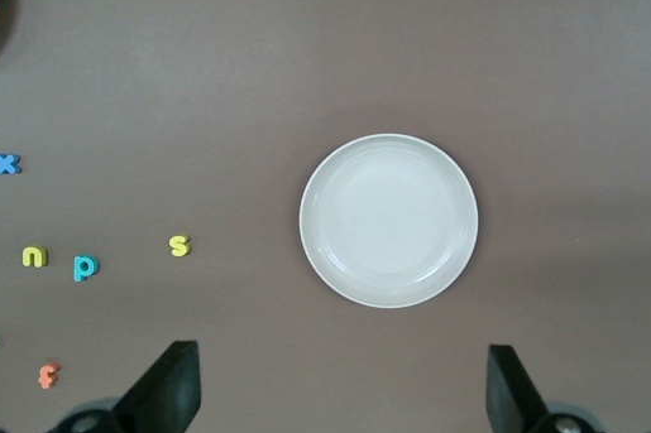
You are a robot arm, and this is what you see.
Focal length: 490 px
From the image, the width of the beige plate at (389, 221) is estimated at 19.8 cm.
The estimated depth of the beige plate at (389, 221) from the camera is 56.1 cm.
